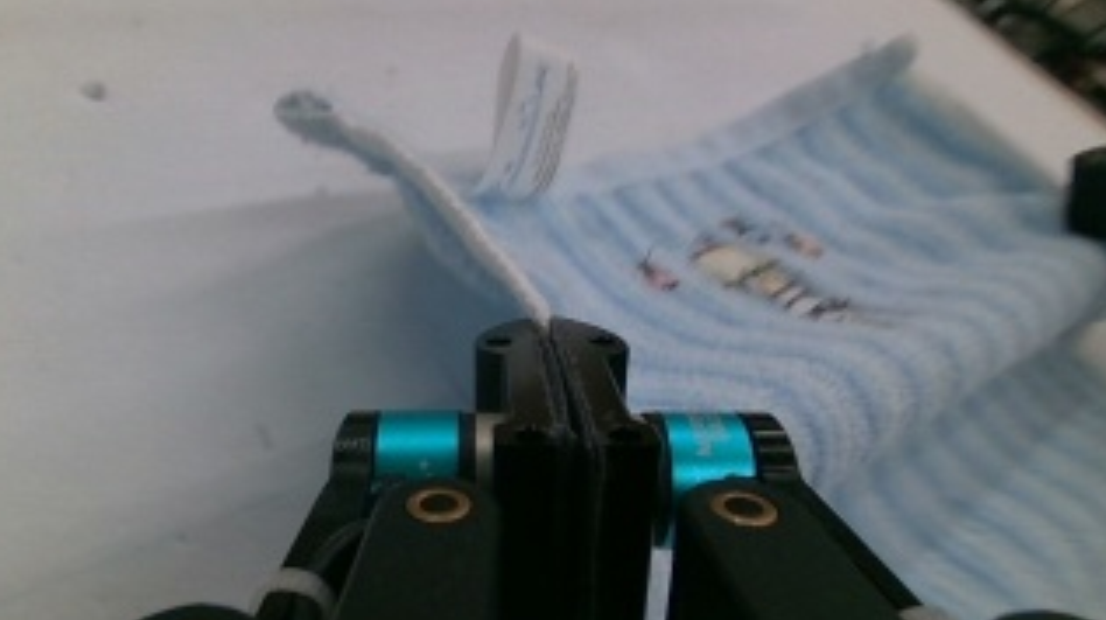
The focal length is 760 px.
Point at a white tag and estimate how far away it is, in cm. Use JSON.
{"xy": [512, 166], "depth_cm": 19.2}
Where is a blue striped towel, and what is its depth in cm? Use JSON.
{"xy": [838, 274], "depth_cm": 21.1}
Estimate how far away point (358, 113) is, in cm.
21.2
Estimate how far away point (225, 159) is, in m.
0.184
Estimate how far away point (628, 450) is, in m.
0.077
